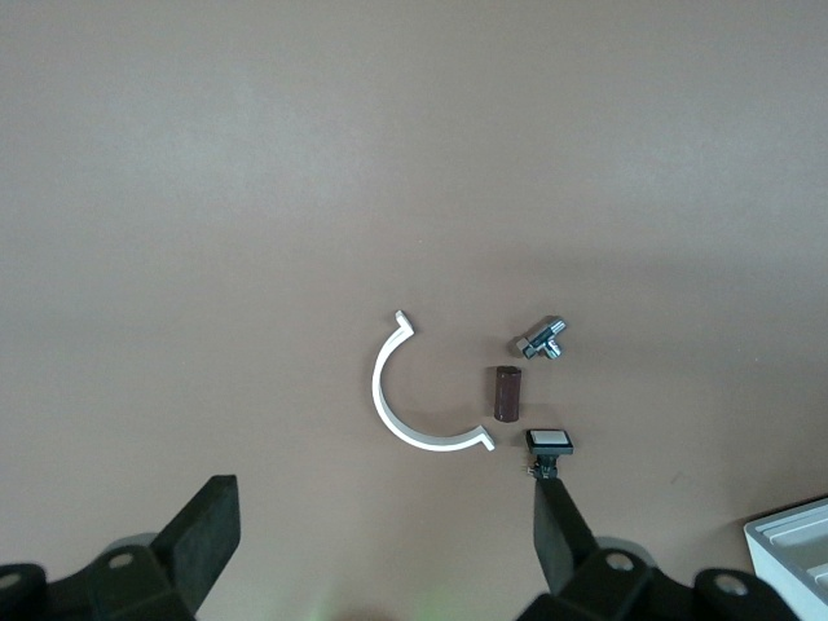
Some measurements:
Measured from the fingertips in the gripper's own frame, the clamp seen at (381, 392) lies 3.5 centimetres to the left, 6.7 centimetres down and 43.2 centimetres forward.
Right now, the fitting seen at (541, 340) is 44.0 centimetres from the gripper tips.
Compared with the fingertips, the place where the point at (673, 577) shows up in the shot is lower.
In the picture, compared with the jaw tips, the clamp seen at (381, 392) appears higher.
